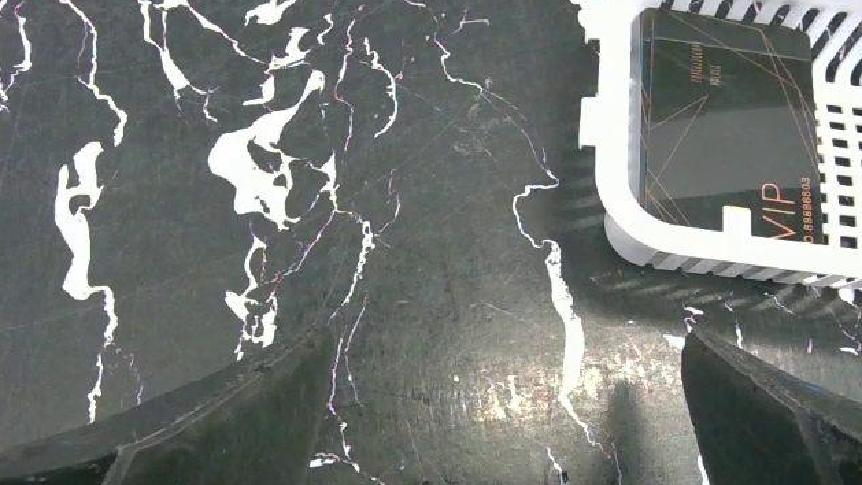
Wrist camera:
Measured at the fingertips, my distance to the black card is 10.5cm.
